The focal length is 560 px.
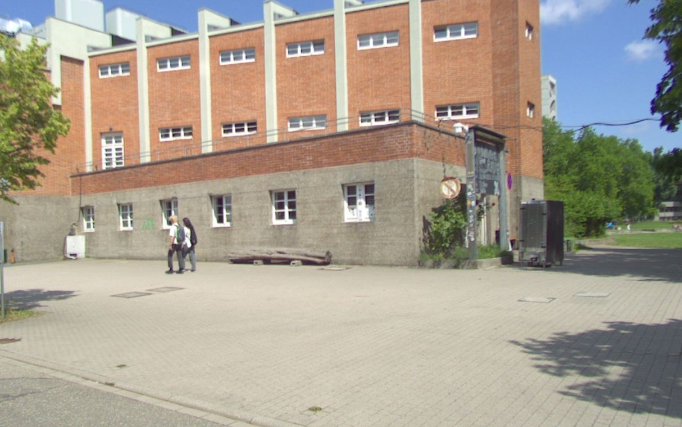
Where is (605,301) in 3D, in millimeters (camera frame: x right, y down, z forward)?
(4302, 1418, 10016)

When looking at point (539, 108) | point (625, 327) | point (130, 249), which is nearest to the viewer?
point (625, 327)

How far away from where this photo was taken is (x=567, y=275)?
47.3 feet

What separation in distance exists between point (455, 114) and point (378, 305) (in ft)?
60.7

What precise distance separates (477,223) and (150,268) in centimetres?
1157

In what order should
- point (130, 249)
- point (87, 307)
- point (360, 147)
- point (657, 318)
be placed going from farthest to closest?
point (130, 249) > point (360, 147) > point (87, 307) > point (657, 318)

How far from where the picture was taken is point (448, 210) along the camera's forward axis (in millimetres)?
16780

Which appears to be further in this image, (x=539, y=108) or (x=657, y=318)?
(x=539, y=108)

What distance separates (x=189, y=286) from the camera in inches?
551

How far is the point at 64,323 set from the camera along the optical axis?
8752 millimetres

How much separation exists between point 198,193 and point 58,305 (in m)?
10.8

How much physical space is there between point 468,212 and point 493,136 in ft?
7.68

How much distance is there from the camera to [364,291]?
12030 millimetres

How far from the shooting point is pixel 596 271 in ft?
51.3

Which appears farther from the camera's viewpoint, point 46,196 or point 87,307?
point 46,196

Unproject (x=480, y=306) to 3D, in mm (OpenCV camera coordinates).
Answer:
(2301, 1525, 9881)

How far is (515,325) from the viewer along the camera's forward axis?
7973 millimetres

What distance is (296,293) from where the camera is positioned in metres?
12.1

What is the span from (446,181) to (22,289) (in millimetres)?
12282

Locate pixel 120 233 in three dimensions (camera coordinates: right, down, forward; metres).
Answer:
(-9.94, 0.88, 24.16)

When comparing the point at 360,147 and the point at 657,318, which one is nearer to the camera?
the point at 657,318

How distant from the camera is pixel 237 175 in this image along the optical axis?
20283 mm

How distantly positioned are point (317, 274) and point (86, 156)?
16752 millimetres
